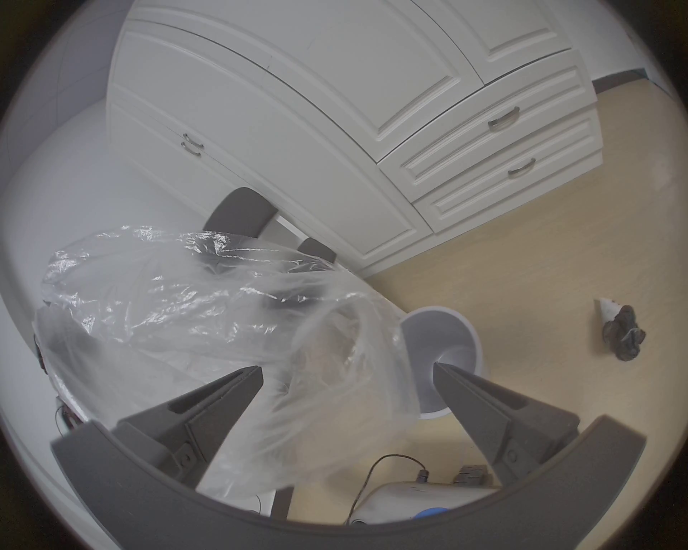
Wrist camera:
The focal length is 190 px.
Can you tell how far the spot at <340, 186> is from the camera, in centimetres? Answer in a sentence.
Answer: In camera coordinates, the spot at <340, 186> has a depth of 62.1 cm.
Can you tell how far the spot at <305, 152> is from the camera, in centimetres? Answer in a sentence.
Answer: In camera coordinates, the spot at <305, 152> has a depth of 53.4 cm.
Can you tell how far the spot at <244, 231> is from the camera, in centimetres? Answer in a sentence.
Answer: In camera coordinates, the spot at <244, 231> has a depth of 66.0 cm.
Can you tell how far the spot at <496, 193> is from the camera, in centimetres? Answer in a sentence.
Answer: In camera coordinates, the spot at <496, 193> has a depth of 49.7 cm.
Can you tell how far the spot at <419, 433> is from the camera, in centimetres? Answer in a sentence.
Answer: In camera coordinates, the spot at <419, 433> has a depth of 42.0 cm.
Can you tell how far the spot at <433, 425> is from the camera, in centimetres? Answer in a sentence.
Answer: In camera coordinates, the spot at <433, 425> has a depth of 40.7 cm.
